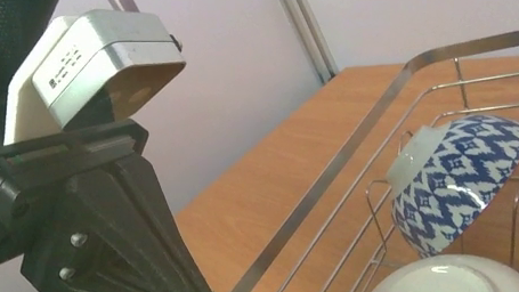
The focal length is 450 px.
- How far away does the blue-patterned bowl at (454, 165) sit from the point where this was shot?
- About 285 millimetres
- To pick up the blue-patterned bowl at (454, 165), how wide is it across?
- About 98 millimetres
